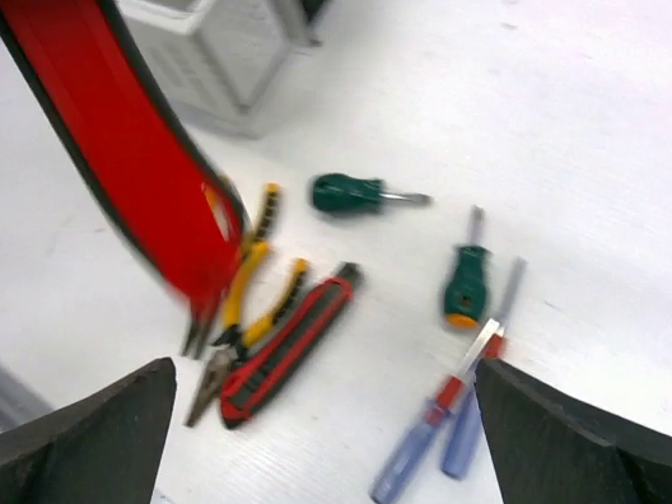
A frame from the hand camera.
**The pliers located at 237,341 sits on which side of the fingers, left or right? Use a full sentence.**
Relative to the end effector, the pliers located at 237,341 falls on the left.

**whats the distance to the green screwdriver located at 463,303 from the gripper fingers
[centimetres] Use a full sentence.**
The green screwdriver located at 463,303 lies roughly 22.2 cm from the fingertips.

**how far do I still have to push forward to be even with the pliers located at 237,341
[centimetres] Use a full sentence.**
Depth-wise, along the approach, the pliers located at 237,341 lies in front of the fingers by 15.8 cm.

